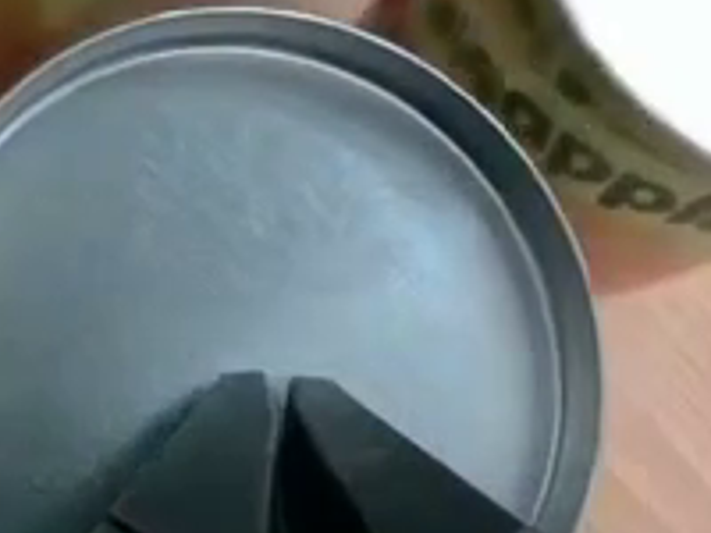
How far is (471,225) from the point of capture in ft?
0.434

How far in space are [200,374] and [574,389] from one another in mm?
42

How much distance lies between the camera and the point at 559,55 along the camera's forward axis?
5.51 inches

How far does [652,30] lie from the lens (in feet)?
0.454

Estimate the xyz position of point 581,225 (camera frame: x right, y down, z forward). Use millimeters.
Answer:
(30, -6, 165)

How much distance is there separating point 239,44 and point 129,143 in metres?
0.017

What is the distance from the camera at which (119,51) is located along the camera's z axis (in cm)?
12.2

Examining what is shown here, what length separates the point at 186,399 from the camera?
0.378 feet

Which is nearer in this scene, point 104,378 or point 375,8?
point 104,378

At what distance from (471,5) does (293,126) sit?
38 millimetres

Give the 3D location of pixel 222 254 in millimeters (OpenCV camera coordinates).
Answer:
(-14, -1, 121)

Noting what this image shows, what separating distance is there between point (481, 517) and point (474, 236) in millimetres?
57

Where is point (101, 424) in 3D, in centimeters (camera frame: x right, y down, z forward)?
(-2.5, 1.5, 11.3)

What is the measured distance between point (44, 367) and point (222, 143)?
0.100ft

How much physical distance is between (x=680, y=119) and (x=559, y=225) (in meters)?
0.019

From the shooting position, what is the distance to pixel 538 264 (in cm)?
13.3

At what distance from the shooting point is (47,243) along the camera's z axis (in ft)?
0.382

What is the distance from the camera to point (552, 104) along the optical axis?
14.6 cm

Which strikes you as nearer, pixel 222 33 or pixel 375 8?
pixel 222 33

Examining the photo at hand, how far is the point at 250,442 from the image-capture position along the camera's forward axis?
9.1 centimetres
